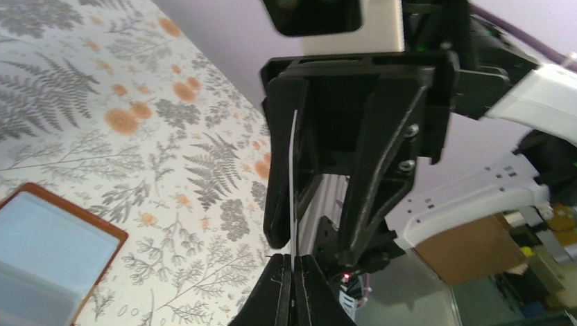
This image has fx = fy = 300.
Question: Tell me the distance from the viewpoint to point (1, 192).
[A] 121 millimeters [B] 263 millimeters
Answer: [B]

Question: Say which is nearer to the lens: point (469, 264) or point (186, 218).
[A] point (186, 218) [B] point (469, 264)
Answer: [A]

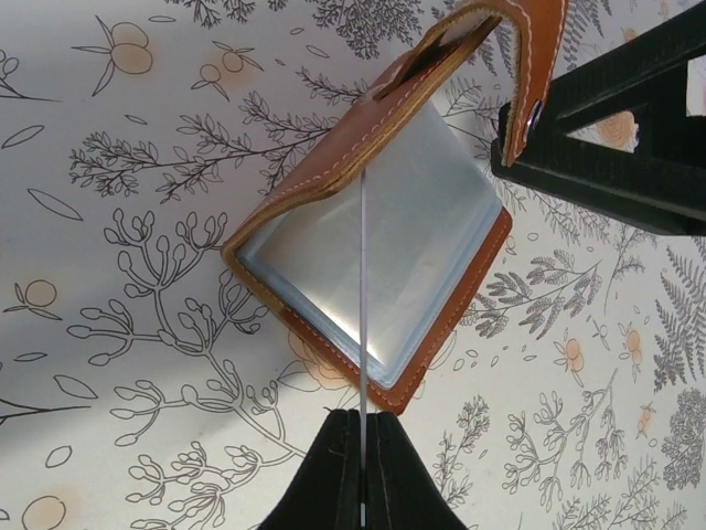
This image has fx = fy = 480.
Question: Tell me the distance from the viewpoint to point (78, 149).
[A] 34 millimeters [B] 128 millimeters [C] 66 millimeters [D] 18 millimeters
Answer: [B]

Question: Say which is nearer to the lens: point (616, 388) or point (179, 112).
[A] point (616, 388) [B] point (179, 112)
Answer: [B]

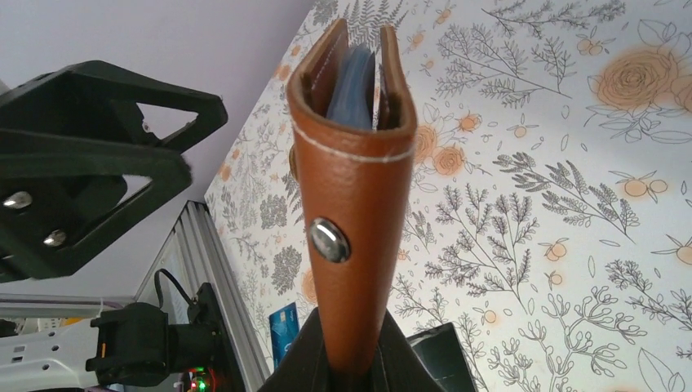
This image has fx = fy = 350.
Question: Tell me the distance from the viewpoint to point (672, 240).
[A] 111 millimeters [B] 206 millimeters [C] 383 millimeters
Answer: [B]

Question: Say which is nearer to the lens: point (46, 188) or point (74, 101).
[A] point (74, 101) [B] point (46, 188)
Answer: [B]

